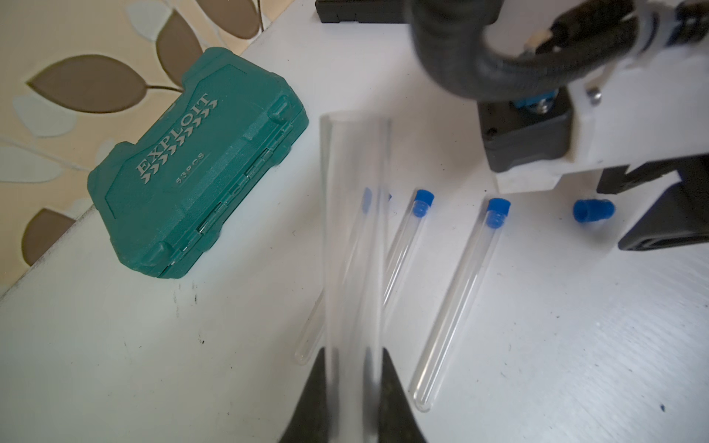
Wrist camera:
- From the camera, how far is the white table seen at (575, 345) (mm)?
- 164 millimetres
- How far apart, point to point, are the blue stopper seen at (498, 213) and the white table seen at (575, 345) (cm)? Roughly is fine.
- 10 centimetres
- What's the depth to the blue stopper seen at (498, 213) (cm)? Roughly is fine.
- 20 centimetres
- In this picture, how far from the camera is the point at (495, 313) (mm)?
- 183 millimetres
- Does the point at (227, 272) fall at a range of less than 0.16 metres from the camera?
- no
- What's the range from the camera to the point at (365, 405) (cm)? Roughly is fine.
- 7 centimetres
